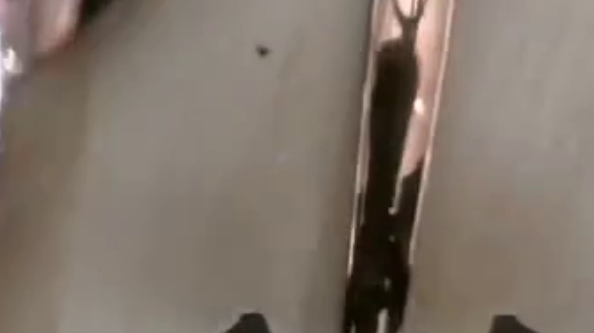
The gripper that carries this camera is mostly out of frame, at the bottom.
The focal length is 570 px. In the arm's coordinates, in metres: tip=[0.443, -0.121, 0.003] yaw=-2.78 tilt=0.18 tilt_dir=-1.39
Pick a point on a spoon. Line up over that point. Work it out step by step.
Spoon: at (16, 16)
Spot straight below the gripper: (371, 321)
Gap right in the picture ≈ -0.064 m
Gap up in the picture ≈ 0.057 m
Picture right, in the arm's axes = (cos(yaw), sin(yaw)) = (cos(-2.78), sin(-2.78)) = (-0.935, -0.354)
Picture up, in the arm's axes = (-sin(yaw), cos(yaw)) = (0.354, -0.935)
Move = gap right * picture right + gap up * picture up = -0.064 * (-0.935, -0.354) + 0.057 * (0.354, -0.935) = (0.080, -0.031) m
Target = tip + move = (0.443, -0.121) + (0.080, -0.031) = (0.523, -0.152) m
Length of the move = sqrt(0.080^2 + (-0.031)^2) = 0.086 m
Lined up before moving (within 0.02 m)? 0.086 >= 0.02, so no
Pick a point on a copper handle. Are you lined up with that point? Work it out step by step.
Copper handle: at (392, 140)
Spot straight below the gripper: (371, 321)
Gap right in the picture ≈ 0.003 m
Gap up in the picture ≈ 0.035 m
Picture right, in the arm's axes = (cos(yaw), sin(yaw)) = (cos(-2.78), sin(-2.78)) = (-0.935, -0.354)
Picture up, in the arm's axes = (-sin(yaw), cos(yaw)) = (0.354, -0.935)
Move = gap right * picture right + gap up * picture up = 0.003 * (-0.935, -0.354) + 0.035 * (0.354, -0.935) = (0.010, -0.034) m
Target = tip + move = (0.443, -0.121) + (0.010, -0.034) = (0.453, -0.155) m
Length of the move = sqrt(0.010^2 + (-0.034)^2) = 0.035 m
Lined up (within 0.02 m)? 0.035 >= 0.02, so no
